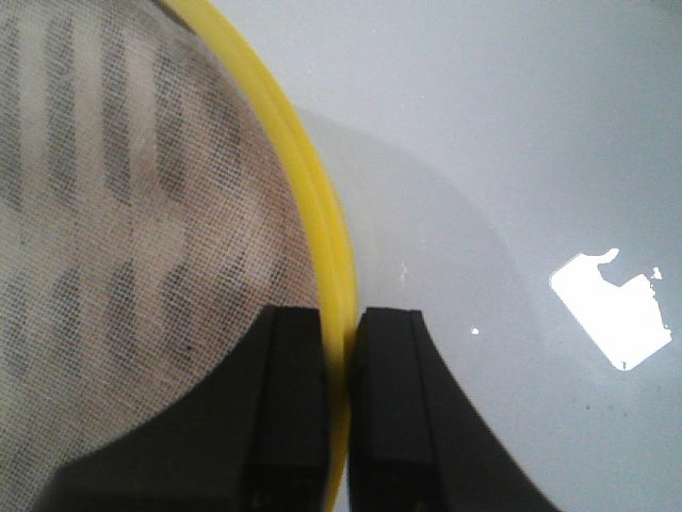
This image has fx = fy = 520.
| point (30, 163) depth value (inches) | 6.3 |
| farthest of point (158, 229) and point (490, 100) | point (490, 100) |
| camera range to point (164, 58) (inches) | 5.9 |
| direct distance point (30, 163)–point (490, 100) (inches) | 7.0 |
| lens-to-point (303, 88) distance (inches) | 9.3 |
